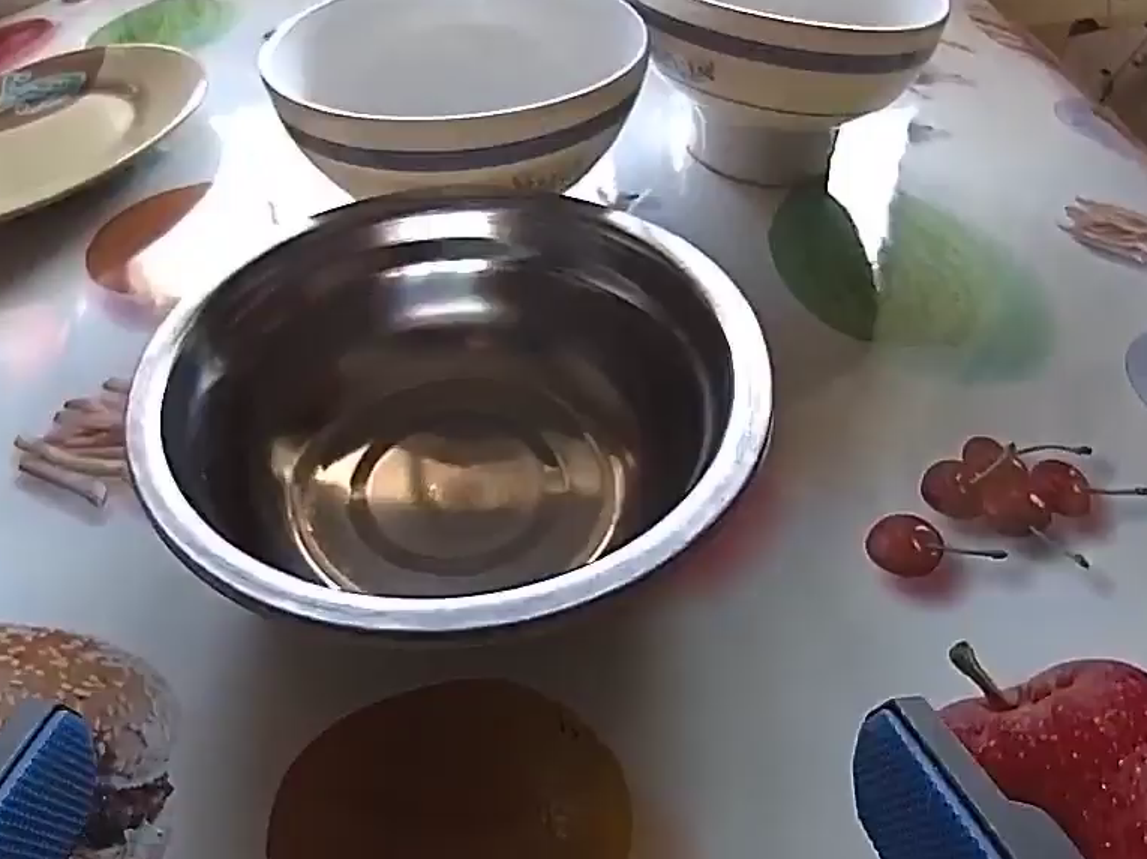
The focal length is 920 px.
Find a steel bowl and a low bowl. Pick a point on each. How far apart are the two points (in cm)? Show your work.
Steel bowl: at (440, 419), depth ≈ 21.9 cm
Low bowl: at (789, 26), depth ≈ 22.2 cm
Gap across the image ≈ 14.3 cm
Depth gap = 22.2 - 21.9 = 0.3 cm
Total distance = √(gap across the image² + depth gap²) = √(14.3² + 0.3²) = 14.3 cm
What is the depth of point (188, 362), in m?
0.193
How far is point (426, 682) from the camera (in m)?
0.175
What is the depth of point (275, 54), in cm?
25.0
